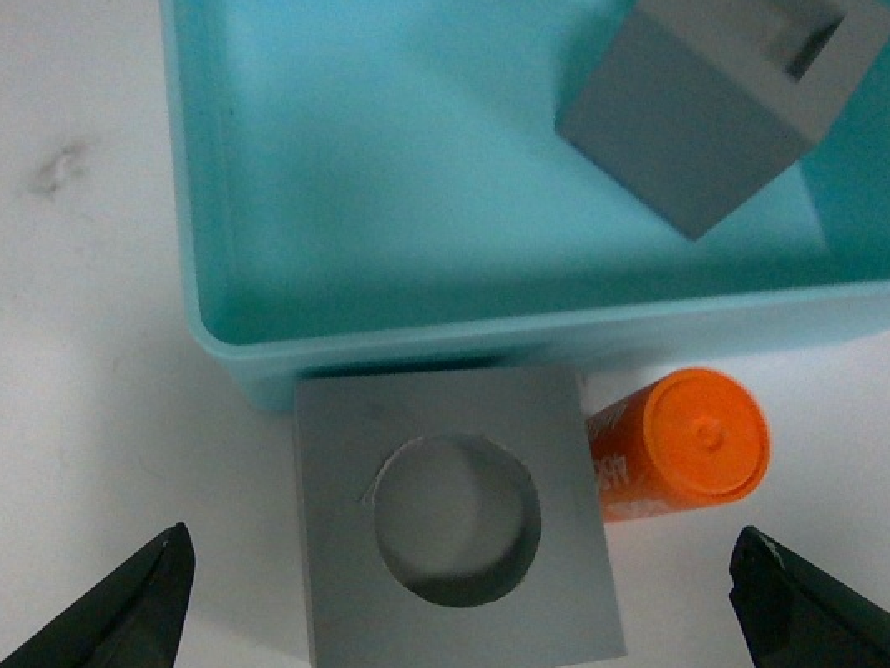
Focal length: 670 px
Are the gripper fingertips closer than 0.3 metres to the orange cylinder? Yes.
